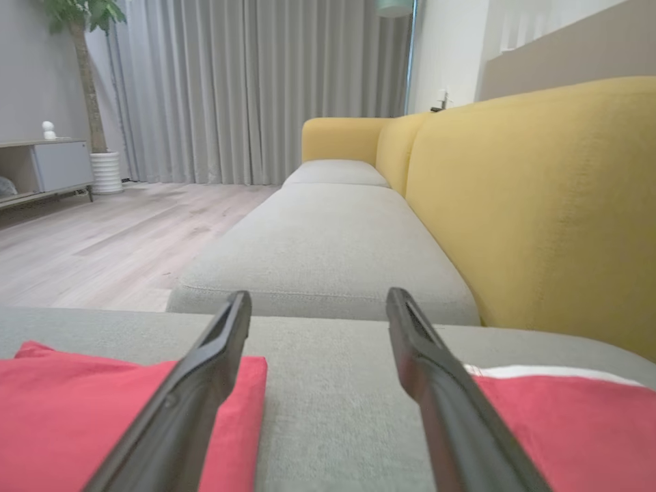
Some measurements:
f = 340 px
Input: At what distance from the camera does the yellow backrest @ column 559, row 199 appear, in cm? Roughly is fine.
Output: Depth: 48 cm.
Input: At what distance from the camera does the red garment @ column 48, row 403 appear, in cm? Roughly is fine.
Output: Depth: 20 cm.
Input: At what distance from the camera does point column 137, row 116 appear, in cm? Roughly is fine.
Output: Depth: 346 cm.
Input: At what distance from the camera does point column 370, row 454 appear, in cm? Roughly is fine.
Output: Depth: 22 cm.
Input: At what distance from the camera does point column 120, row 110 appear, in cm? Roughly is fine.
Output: Depth: 344 cm.
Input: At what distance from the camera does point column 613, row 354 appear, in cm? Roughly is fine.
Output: Depth: 39 cm.
